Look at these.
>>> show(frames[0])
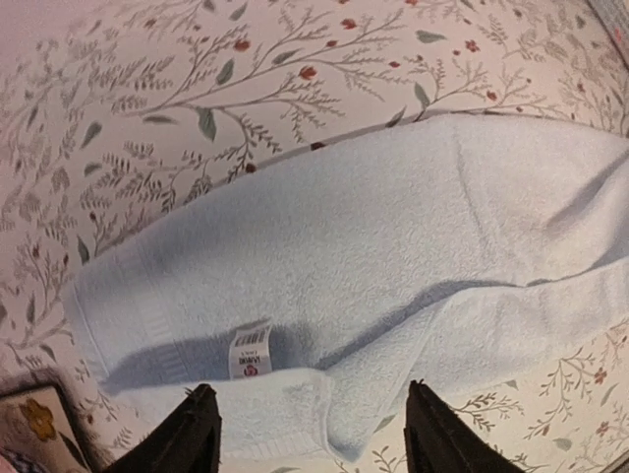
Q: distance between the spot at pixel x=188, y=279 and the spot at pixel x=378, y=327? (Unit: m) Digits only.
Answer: 0.150
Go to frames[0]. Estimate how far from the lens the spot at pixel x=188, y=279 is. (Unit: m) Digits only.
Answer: 0.249
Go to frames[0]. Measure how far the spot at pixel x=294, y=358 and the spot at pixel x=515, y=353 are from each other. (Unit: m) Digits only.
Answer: 0.181
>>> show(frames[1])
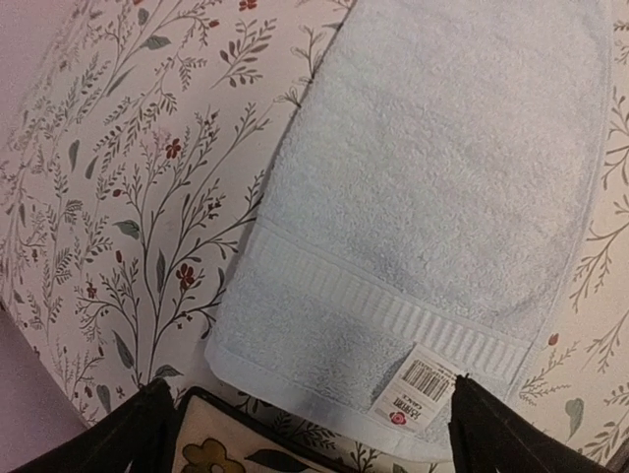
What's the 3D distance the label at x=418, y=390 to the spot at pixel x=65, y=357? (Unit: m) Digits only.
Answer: 0.306
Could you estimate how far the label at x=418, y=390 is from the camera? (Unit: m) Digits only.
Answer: 0.164
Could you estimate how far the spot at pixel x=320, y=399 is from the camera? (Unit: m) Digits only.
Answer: 0.178
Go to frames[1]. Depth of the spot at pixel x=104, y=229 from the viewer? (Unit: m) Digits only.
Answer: 0.236
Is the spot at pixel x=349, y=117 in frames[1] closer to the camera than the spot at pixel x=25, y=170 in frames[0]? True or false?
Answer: true
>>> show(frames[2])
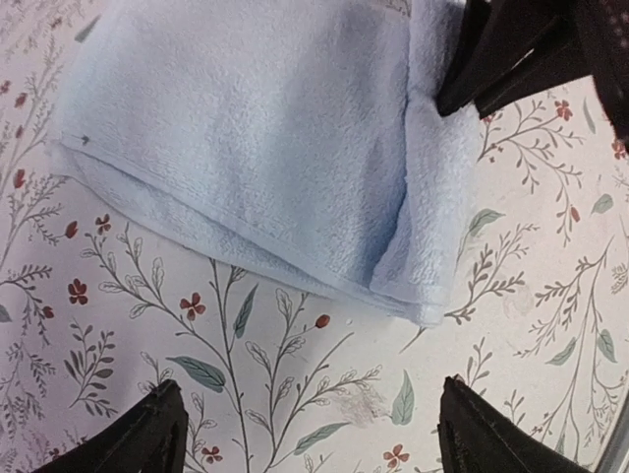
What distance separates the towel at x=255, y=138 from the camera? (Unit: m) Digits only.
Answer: 0.170
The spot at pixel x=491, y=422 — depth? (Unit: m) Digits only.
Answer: 0.065
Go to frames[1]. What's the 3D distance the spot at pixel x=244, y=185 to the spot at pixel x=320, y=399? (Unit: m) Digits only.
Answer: 0.136
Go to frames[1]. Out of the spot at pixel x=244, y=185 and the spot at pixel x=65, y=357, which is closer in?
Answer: spot at pixel x=244, y=185
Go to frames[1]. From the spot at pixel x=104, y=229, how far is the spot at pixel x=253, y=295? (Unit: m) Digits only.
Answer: 0.145
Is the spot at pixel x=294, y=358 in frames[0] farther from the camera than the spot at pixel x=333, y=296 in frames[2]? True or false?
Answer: true
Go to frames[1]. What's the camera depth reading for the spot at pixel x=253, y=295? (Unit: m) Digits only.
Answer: 0.194
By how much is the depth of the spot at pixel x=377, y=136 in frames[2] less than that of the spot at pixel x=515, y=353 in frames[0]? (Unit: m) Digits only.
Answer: 0.062
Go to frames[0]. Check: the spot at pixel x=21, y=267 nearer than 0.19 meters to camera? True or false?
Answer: false
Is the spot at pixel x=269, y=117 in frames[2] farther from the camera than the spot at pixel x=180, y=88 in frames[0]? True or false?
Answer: false
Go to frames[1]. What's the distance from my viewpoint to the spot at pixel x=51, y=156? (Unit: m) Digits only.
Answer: 0.272
